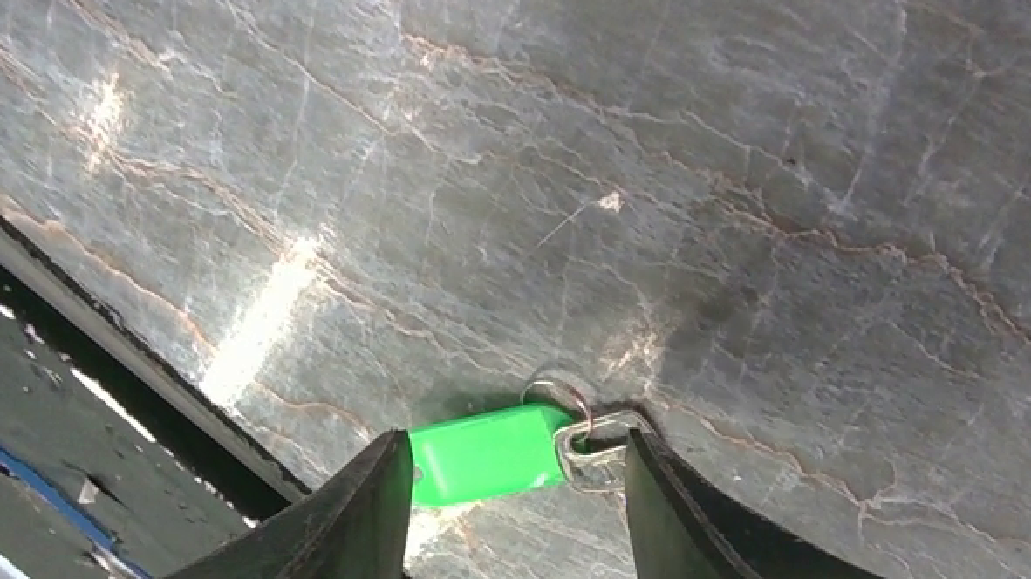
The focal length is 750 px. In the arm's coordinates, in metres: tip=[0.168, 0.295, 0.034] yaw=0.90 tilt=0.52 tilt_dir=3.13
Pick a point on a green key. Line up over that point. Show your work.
Green key: at (485, 454)
Spot straight below the gripper: (553, 391)
Error right in the picture ≈ -0.014 m
Error up in the picture ≈ -0.015 m
Picture right, in the arm's axes = (cos(yaw), sin(yaw)) = (cos(0.90), sin(0.90)) = (0.622, 0.783)
Picture up, in the arm's axes = (-sin(yaw), cos(yaw)) = (-0.783, 0.622)
Move = error right * picture right + error up * picture up = -0.014 * (0.622, 0.783) + (-0.015) * (-0.783, 0.622) = (0.003, -0.020) m
New position = tip + move = (0.168, 0.295) + (0.003, -0.020) = (0.171, 0.275) m
Distance to move = sqrt(0.003^2 + (-0.020)^2) = 0.02022 m
Lined up before moving (within 0.02 m)? 0.02022 >= 0.02, so no
